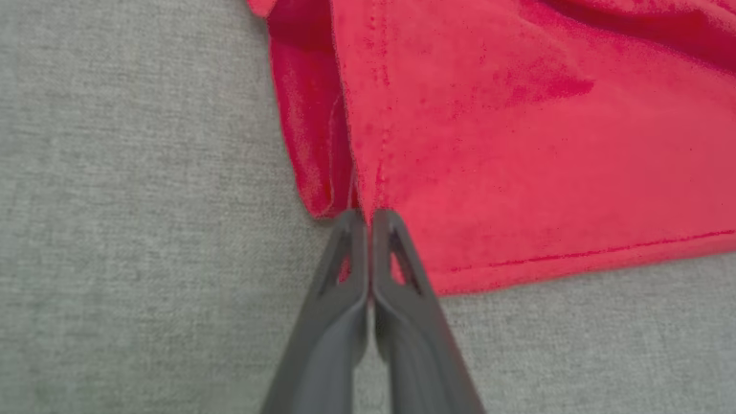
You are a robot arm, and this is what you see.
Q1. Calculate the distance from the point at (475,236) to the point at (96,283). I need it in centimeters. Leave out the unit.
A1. 11.0

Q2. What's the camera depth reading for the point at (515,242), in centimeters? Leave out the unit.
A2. 15.7

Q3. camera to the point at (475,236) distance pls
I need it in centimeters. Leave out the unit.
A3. 15.3

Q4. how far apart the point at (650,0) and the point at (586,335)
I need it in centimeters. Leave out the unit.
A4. 14.8

